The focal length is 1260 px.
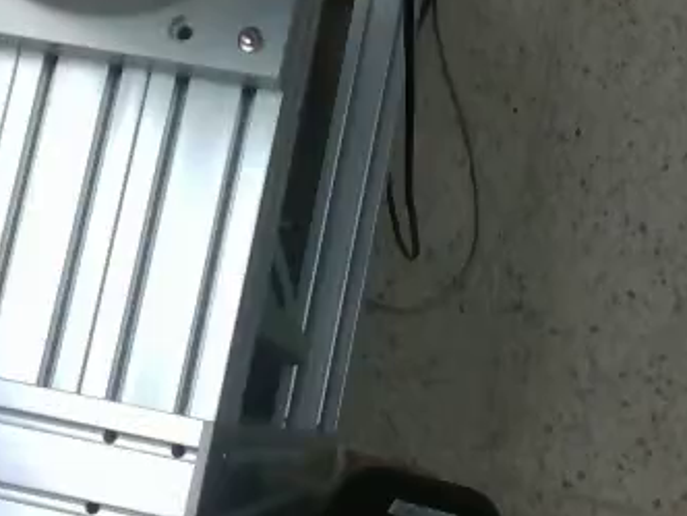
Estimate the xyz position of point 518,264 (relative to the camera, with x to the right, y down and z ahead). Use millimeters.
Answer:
(178, 6, 1303)

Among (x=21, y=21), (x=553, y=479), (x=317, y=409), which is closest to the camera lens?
(x=21, y=21)

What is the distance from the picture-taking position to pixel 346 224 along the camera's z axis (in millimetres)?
1159

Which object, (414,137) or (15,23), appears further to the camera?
(414,137)

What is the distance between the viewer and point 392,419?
4.226 ft

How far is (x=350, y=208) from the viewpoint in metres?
1.16

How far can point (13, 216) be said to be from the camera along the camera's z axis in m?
0.55

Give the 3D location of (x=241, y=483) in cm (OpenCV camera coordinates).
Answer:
(-5.2, 11.3, 63.8)

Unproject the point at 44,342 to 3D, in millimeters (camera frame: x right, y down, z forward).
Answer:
(-127, 36, 532)

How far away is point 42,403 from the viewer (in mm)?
521

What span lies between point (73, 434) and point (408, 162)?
791mm

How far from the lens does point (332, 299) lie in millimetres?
1152

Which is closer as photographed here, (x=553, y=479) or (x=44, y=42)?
(x=44, y=42)

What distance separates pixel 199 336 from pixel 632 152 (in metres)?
0.87

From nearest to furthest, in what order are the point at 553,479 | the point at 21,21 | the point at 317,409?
the point at 21,21, the point at 317,409, the point at 553,479

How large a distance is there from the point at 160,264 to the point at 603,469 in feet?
2.75

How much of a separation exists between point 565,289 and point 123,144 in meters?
0.82

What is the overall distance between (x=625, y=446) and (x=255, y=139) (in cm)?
83.7

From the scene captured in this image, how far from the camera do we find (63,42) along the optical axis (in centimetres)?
53.6

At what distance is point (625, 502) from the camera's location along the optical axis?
50.07 inches

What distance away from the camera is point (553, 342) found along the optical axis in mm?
1292

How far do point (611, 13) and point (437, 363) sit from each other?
408mm

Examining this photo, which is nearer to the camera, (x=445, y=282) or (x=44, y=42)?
(x=44, y=42)
